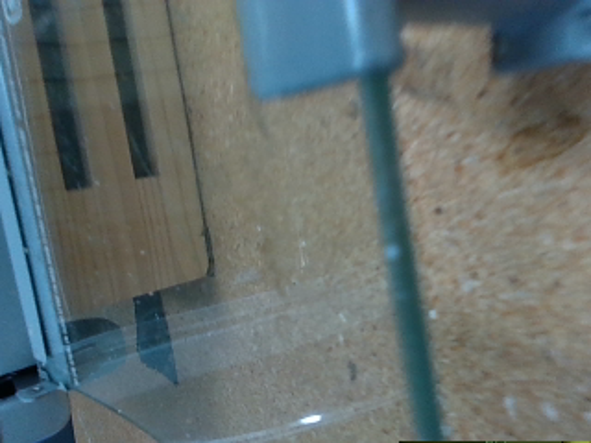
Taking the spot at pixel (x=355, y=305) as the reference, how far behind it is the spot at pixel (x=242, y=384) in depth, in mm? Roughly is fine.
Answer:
74 millimetres.
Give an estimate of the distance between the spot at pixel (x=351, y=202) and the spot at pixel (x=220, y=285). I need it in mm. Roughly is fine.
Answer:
97 millimetres.
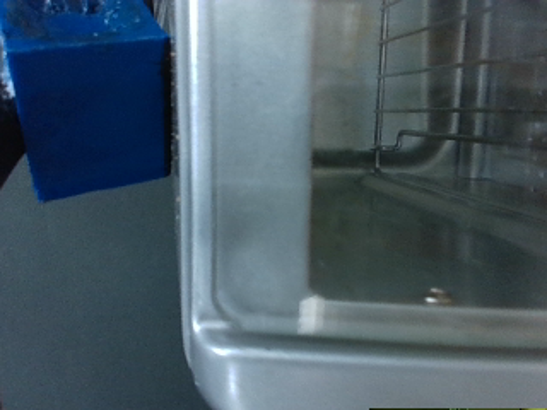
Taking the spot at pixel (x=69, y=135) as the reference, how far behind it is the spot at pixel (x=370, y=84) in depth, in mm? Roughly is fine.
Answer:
162 millimetres.
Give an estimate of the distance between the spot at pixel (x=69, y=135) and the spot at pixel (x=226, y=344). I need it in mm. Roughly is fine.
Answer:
84 millimetres.
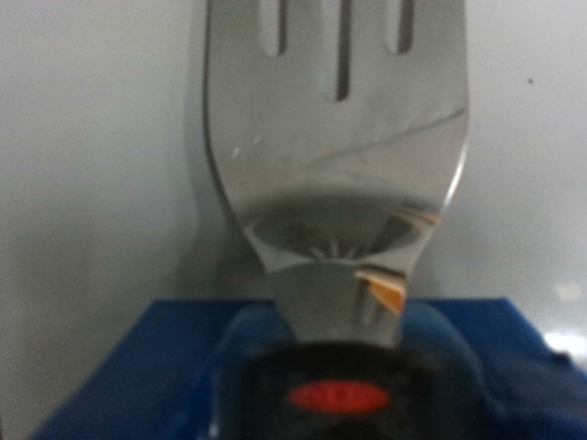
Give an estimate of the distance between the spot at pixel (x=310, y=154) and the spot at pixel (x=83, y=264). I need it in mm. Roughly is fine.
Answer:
42 millimetres.
